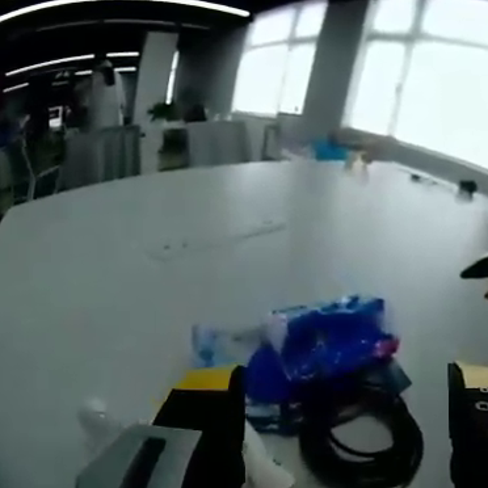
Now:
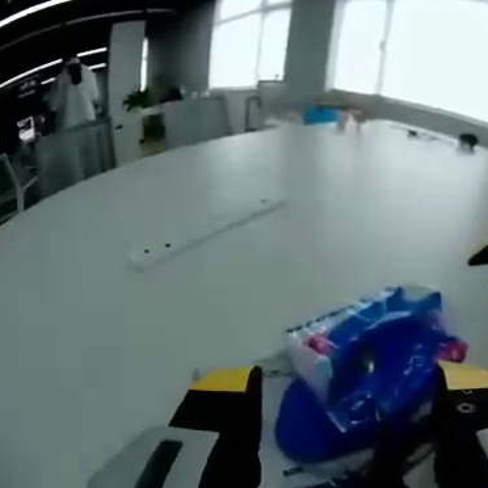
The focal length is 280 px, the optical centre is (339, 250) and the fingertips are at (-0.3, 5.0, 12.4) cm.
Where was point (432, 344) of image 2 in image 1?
[371, 336]
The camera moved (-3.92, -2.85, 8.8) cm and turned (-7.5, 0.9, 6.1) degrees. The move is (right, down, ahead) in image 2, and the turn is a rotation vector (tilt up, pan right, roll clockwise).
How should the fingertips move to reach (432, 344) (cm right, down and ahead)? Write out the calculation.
In image 1: (371, 336)
Lens distortion: too large to triangulate
Depth by eye ≈ 22.2 cm
Right of the camera ≈ 8.0 cm
Down from the camera ≈ 8.0 cm
Offset = (right, down, depth) - fingertips = (8.0, 8.0, 22.2) - (-0.3, 5.0, 12.4) = (8.3, 3.0, 9.8) cm
Between the fingers? no
